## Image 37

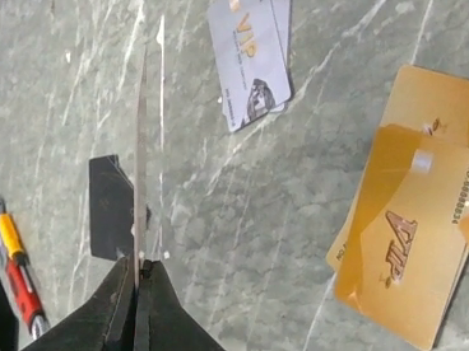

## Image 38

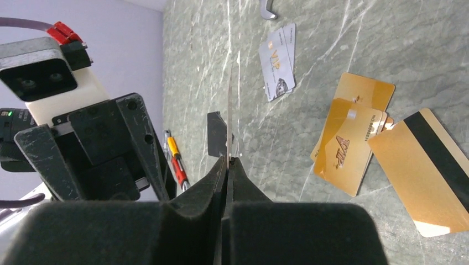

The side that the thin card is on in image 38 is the right.
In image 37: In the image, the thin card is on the right.
